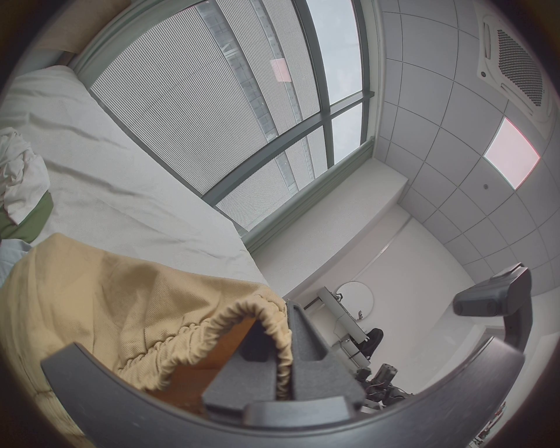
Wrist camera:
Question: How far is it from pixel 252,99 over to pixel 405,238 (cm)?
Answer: 312.6

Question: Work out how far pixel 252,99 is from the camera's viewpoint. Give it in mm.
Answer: 1030

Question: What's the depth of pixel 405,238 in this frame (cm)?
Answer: 227.5

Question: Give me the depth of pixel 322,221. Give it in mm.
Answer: 2163

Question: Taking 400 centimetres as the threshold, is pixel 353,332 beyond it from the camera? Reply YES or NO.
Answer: NO

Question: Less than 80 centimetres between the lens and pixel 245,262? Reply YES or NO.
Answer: NO

